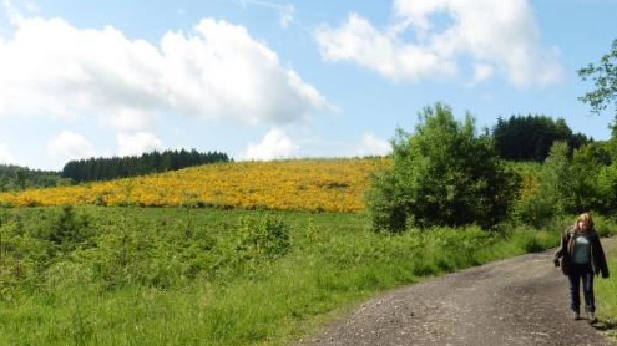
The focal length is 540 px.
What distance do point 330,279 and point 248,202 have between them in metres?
50.3

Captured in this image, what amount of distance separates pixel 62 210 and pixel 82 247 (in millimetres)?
28704

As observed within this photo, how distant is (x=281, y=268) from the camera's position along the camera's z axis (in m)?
15.0

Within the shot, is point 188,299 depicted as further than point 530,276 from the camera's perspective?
No

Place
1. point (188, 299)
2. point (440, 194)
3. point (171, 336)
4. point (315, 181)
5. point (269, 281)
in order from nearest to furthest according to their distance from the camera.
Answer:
point (171, 336) < point (188, 299) < point (269, 281) < point (440, 194) < point (315, 181)

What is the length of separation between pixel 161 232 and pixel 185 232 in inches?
52.6

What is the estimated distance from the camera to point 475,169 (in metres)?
28.4

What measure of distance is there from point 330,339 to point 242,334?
1.43 m

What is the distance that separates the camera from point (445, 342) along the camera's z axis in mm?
8703

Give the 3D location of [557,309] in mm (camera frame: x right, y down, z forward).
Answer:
(5045, 2767, 11411)

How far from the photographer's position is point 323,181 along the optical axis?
76163mm

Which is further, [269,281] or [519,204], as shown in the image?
[519,204]

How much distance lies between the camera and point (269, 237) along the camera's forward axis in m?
23.3

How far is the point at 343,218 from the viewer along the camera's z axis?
55.5 metres

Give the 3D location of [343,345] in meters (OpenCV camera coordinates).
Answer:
(0.52, 2.65, 8.44)

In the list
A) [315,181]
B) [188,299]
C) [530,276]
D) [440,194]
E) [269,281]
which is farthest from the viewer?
[315,181]

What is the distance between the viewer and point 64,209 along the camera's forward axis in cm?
4274

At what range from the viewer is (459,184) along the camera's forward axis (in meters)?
27.1

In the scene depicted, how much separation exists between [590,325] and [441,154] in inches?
726

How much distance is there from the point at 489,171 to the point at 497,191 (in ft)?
3.64

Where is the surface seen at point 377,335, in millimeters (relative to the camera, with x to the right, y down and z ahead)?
(1113, 2678, 9078)

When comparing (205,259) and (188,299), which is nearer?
(188,299)

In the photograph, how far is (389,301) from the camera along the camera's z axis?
1194 centimetres
